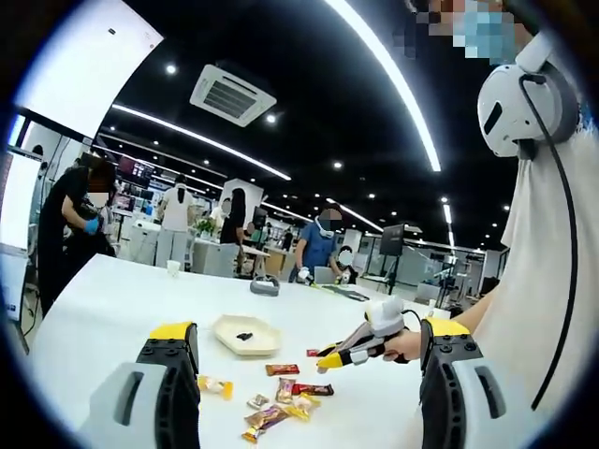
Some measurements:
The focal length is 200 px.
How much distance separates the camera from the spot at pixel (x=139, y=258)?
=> It's 1.880 m away.
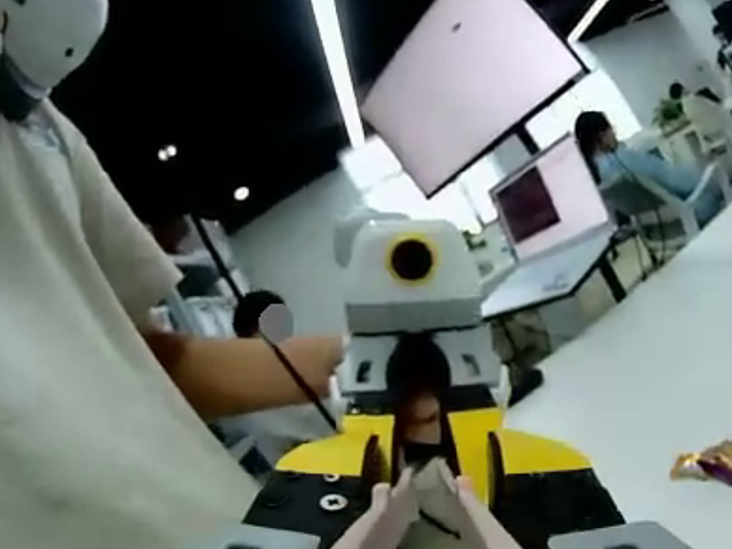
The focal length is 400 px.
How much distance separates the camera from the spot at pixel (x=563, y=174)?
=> It's 0.813 m away.
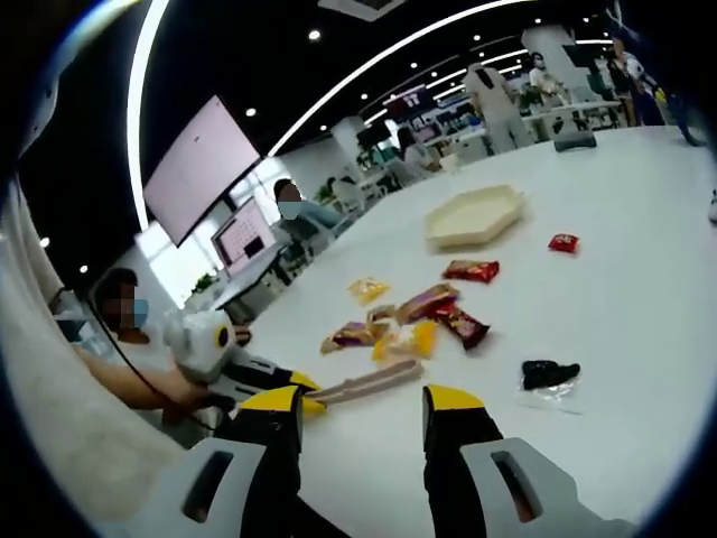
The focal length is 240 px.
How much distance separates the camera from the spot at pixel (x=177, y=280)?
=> It's 3.403 m away.
